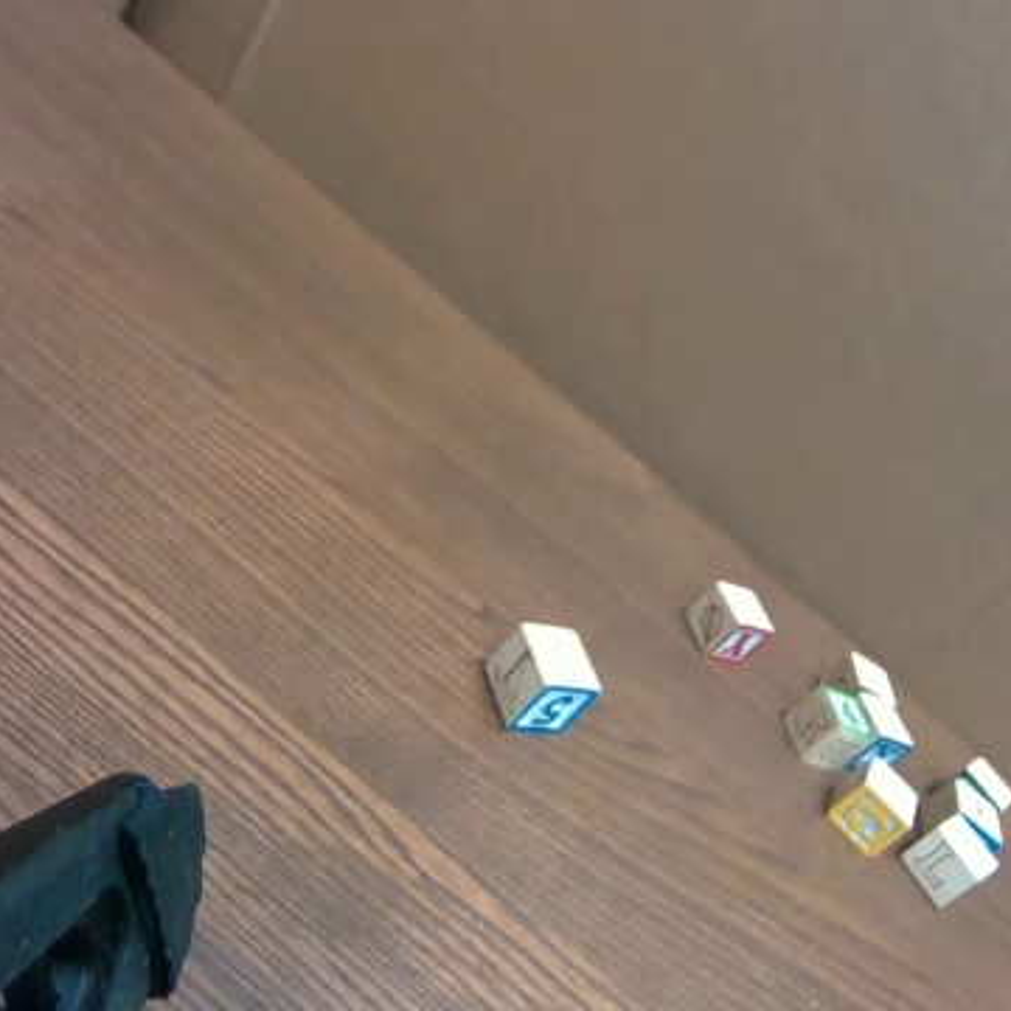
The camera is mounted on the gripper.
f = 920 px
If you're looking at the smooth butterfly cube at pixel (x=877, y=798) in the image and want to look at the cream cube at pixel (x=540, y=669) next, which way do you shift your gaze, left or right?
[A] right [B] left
B
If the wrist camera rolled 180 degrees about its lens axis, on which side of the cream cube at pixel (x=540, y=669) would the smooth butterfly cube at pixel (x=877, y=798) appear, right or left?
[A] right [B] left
B
